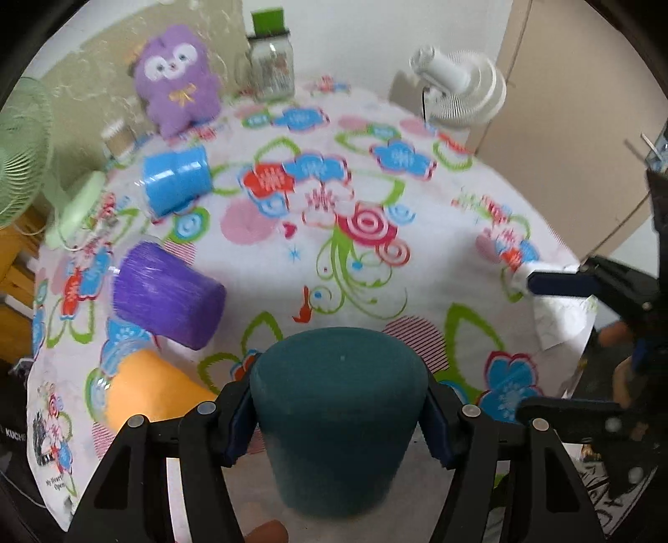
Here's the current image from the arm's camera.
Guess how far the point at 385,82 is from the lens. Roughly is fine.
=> Roughly 58 cm
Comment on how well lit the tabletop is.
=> Brightly lit, with soft shadows
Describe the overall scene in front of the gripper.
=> A black gripper holds an upside-down-looking teal cup over a round table covered with a colourful floral cloth. Several other cups lie on their sides along the left, with a purple plush toy and a glass jar near the back. White and green fans stand around the table's edge.
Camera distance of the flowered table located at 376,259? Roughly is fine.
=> Roughly 22 cm
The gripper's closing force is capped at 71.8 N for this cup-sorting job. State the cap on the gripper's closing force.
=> 71.8 N
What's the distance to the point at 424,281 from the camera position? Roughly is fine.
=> Roughly 21 cm
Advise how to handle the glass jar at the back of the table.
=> Grip it gently and keep it upright
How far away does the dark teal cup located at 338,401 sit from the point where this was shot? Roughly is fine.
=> Roughly 7 cm
